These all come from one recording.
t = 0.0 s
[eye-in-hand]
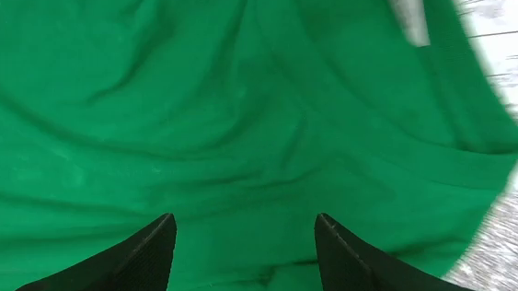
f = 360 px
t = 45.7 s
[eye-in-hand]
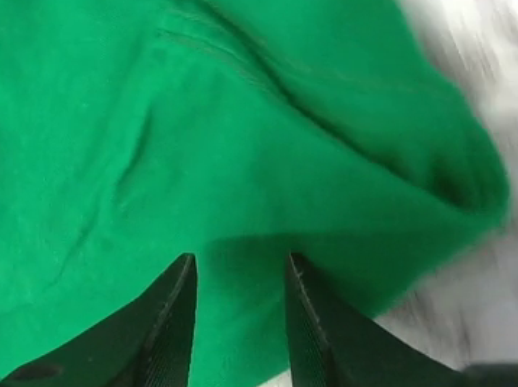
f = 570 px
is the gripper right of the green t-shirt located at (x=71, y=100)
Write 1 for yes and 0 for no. 1
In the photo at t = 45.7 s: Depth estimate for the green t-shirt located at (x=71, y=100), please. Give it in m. About 0.176 meters
